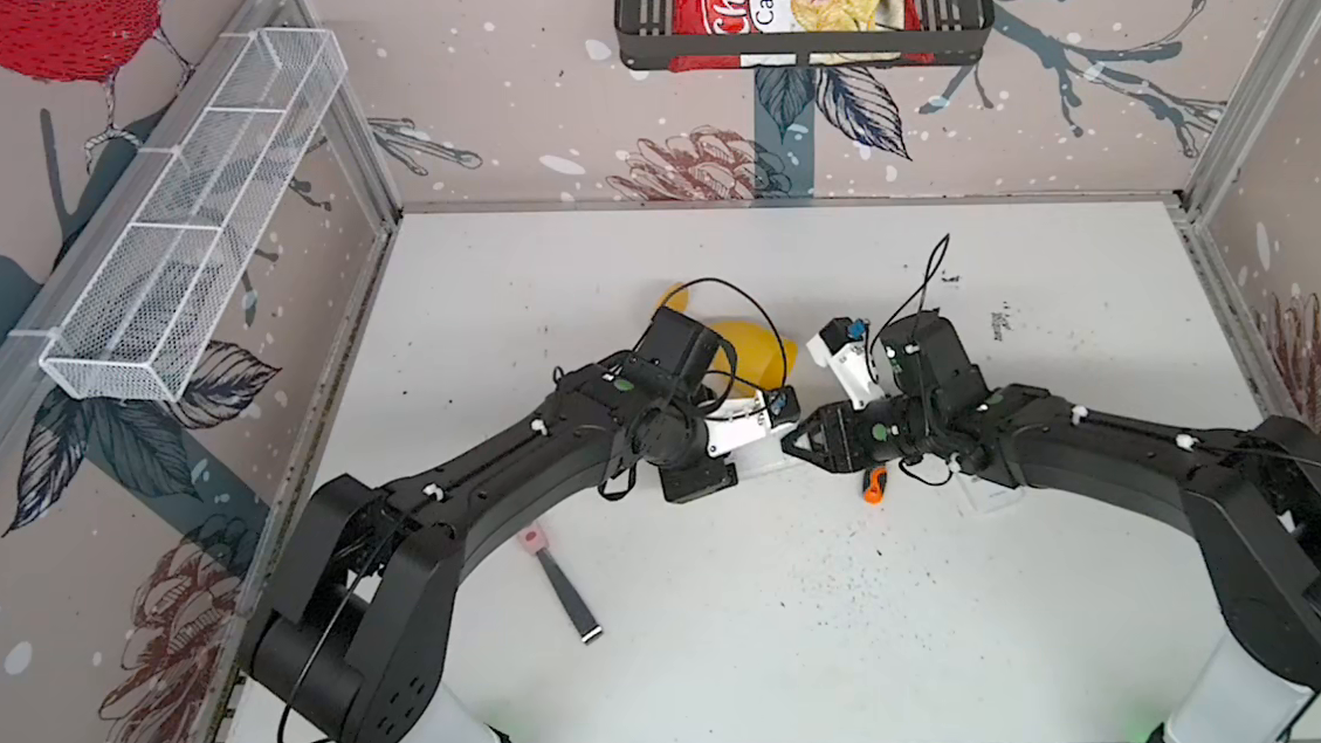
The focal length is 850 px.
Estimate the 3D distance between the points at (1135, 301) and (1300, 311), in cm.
18.7
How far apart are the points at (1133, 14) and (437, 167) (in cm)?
96.1
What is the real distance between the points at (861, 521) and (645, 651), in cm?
26.2
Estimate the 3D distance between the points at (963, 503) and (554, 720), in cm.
47.4
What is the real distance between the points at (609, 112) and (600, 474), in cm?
67.2
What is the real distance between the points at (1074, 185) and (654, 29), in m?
0.684
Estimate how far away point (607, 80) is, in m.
1.132
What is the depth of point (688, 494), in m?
0.789
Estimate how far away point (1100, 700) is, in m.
0.809
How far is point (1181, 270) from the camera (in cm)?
117.0
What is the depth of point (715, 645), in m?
0.841
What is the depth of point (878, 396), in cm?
84.0
